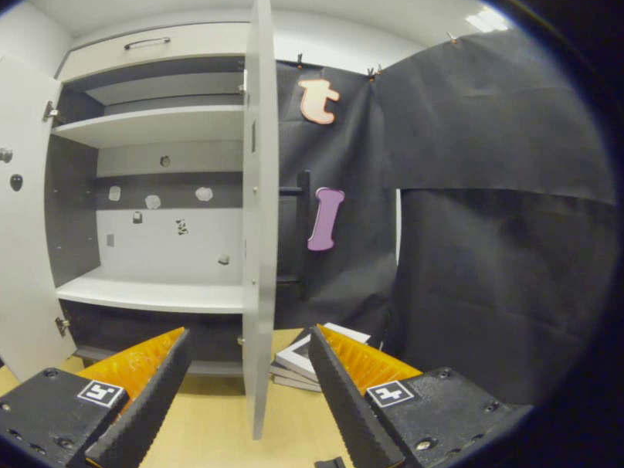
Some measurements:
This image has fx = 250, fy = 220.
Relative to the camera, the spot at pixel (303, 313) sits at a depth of 1099 mm.
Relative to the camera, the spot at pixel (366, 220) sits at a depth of 1118 mm.
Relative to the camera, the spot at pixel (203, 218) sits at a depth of 687 mm.
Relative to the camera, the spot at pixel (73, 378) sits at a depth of 43 mm.
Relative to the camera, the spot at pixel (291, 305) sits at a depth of 1071 mm.
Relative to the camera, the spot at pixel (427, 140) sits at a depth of 819 mm.
